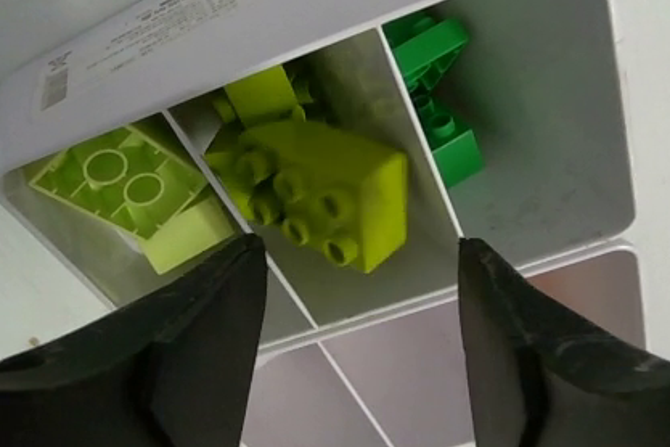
[request] Could a small leftward step, from the camera's view, help line the gripper up with the flat lime brick near x=122, y=182?
[reply] yes
[request] To make space for a caption beside the flat lime brick near x=122, y=182, away from the dark green brick near x=457, y=158, should the image be padded on the left or right edge?
[reply] left
[request] Working rightmost-first in the camera view, which should be grasped before the other, the chunky lime plastic brick near x=318, y=190 or the dark green brick near x=457, y=158?
[reply] the dark green brick
